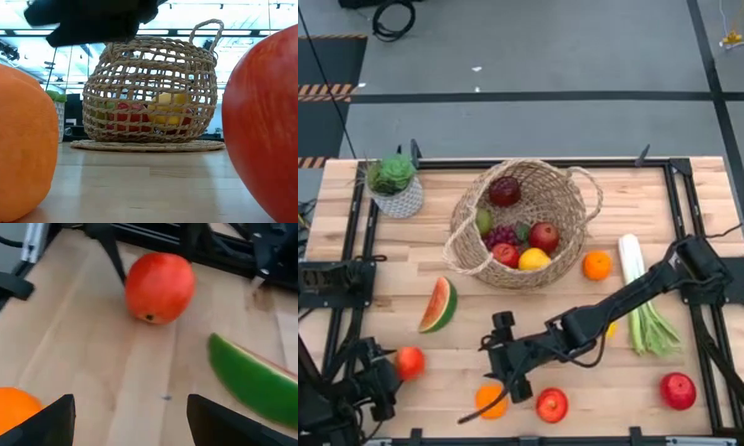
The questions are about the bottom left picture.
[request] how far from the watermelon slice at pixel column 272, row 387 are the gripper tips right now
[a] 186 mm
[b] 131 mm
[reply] [a]
